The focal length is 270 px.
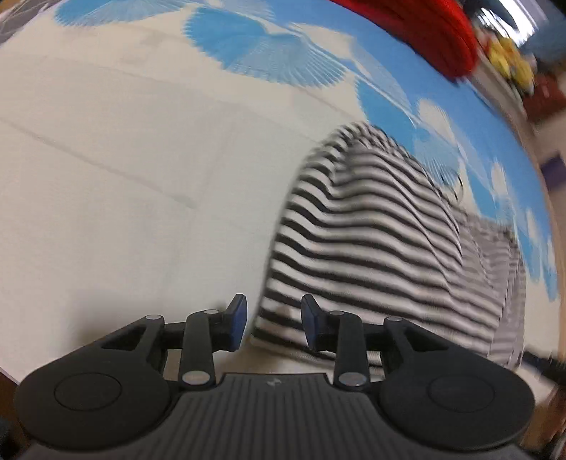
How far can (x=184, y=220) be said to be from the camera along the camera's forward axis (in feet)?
0.64

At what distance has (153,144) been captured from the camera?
0.673ft

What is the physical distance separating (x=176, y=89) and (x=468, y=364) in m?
0.30

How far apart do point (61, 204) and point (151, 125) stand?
10.7cm

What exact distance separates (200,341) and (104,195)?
0.17 metres

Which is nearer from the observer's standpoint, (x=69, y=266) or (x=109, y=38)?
(x=69, y=266)

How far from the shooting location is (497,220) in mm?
442

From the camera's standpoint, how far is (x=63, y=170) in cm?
16.5

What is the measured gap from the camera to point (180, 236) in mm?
191

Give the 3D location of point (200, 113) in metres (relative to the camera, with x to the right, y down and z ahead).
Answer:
(-0.080, -0.114, 0.234)

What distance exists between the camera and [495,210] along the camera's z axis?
0.46 metres

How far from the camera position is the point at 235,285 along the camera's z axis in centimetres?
19.5

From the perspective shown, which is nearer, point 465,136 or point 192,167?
point 192,167

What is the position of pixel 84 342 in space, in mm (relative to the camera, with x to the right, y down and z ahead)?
(-141, 80, 138)

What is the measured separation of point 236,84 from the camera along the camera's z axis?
0.865 ft

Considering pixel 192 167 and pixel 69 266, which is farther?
pixel 192 167

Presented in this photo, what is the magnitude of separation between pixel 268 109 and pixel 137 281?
0.21 meters

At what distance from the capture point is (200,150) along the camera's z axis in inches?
8.70

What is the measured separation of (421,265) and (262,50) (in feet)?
1.07

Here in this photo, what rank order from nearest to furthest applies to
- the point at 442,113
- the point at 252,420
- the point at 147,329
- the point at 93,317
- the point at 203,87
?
the point at 252,420, the point at 147,329, the point at 93,317, the point at 203,87, the point at 442,113

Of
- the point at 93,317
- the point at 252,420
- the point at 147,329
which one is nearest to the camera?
the point at 252,420

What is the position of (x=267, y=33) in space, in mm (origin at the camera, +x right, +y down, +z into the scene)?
(-21, -300, 323)

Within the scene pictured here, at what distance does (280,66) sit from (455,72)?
718 mm
